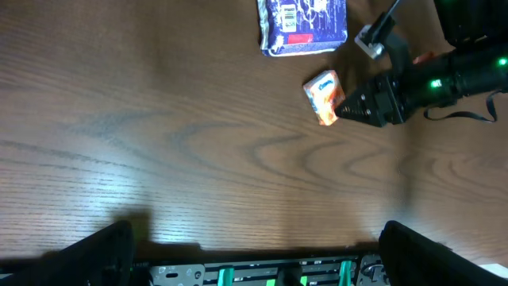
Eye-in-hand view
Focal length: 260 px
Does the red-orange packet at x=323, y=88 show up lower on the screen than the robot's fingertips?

No.

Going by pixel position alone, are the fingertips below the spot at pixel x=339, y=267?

No.

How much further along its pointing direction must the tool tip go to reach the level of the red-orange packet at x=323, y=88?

336 millimetres or so.

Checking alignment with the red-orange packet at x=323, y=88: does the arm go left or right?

The red-orange packet at x=323, y=88? right.

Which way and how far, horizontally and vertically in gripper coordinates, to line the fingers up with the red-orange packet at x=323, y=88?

Go 108 millimetres right and 30 millimetres down.

